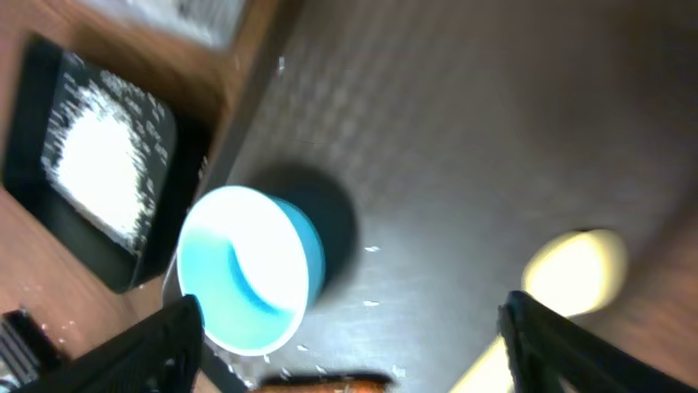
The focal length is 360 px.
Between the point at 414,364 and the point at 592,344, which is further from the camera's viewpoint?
the point at 414,364

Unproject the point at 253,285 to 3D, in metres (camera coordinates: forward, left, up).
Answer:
(0.306, 0.080, -0.078)

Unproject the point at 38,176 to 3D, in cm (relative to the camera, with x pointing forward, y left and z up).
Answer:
(44.4, 38.9, 2.3)

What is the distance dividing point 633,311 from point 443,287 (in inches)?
4.14

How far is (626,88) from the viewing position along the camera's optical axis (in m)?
0.197

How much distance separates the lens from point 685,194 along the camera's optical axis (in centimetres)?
18.7

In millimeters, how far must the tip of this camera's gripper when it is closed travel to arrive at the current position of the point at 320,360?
212

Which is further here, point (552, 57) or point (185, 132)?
point (185, 132)

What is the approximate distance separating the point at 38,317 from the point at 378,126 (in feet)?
1.703

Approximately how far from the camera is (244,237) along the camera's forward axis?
0.305m

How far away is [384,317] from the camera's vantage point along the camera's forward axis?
259 millimetres

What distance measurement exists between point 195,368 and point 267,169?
0.718 ft

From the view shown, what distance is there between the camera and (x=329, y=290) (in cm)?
27.7

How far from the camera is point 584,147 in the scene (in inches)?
8.09

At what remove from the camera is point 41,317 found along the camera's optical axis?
45.9 centimetres

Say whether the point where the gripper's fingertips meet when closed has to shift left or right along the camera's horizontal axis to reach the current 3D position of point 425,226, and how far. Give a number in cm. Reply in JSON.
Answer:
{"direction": "right", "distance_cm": 5.6}

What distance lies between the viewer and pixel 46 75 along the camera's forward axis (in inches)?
16.22

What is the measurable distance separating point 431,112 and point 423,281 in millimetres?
116

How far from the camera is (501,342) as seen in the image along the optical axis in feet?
0.291

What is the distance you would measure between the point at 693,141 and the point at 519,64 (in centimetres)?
9.7

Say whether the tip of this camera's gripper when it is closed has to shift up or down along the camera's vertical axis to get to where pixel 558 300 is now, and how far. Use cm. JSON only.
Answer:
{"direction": "down", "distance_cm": 2.8}

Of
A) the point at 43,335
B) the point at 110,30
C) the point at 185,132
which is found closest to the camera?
the point at 185,132

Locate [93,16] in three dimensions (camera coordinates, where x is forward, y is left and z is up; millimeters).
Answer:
(398, 287, 202)

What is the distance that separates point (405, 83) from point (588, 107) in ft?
0.368

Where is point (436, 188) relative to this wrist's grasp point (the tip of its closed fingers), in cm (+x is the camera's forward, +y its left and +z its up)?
(14.7, -6.2, 3.9)

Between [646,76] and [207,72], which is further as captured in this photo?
[207,72]

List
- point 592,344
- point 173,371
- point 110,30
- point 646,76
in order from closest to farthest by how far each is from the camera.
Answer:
point 592,344
point 173,371
point 646,76
point 110,30
